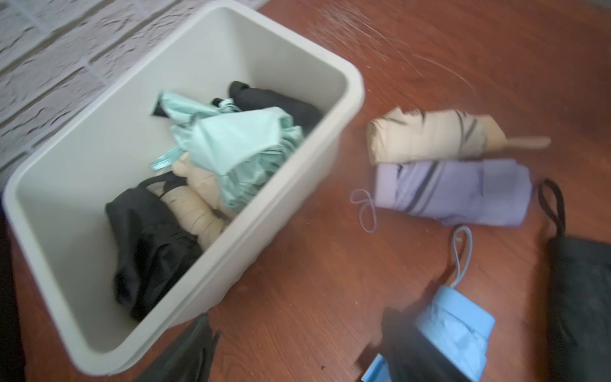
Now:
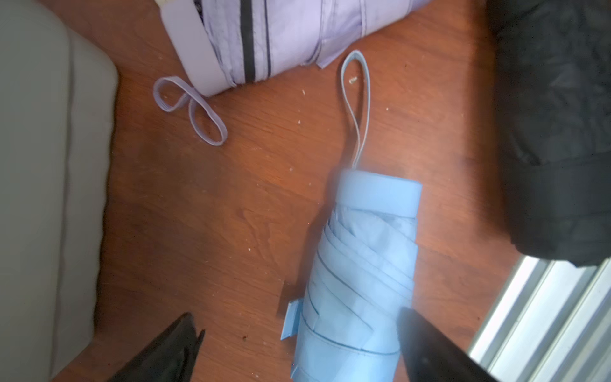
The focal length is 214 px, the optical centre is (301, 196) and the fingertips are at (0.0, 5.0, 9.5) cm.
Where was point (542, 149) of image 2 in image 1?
[579, 338]
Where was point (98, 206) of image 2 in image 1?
[278, 226]
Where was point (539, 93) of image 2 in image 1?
[578, 304]
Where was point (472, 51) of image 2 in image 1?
[536, 261]
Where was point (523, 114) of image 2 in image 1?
[567, 312]
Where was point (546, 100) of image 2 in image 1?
[582, 310]
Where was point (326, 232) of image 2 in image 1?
[423, 317]
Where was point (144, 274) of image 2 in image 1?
[276, 279]
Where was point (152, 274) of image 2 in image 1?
[282, 282]
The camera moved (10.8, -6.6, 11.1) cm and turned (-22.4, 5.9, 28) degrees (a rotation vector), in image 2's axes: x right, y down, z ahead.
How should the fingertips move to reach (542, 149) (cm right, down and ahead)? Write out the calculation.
Same point in image 1: (579, 338)
Lens distortion: small, but non-square pixels can throw off triangulation
Depth by eye: about 11.6 cm
Right of the camera: about 13.1 cm
Down from the camera: about -2.4 cm
From the fingertips = (right, down, depth) - fingertips = (13.1, -2.4, 11.6) - (0.0, 5.0, 9.5) = (13.1, -7.4, 2.1) cm
Is that point where the fingertips would close? no
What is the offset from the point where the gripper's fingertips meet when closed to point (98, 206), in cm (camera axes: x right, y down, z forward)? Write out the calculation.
Same point in image 1: (278, 226)
Lens distortion: small
With the camera's turn undone = (278, 226) rotated by (22.4, -5.9, -28) degrees = (252, 157)
Parallax in x = 252 - 98 = 154 px
Pixels from centre = 252 - 301 = -49 px
Depth = (focal length * move right - pixels from centre * move ahead) / parallax = (214 * 10.8 - (-49) * 11.1) / 154 = (2311.2 - (-543.9)) / 154 = 2855.1 / 154 = 18.5 cm
Right of the camera = (x - centre x) * depth / focal length = (98 - 301) * 18.5 / 214 = -17.5 cm
Down from the camera = (y - centre y) * depth / focal length = (206 - 196) * 18.5 / 214 = 0.9 cm
From the fingertips = (right, down, depth) - fingertips = (-17.5, 0.9, 18.5) - (0.0, 5.0, 9.5) = (-17.5, -4.1, 9.0) cm
Is that point where the fingertips would close? no
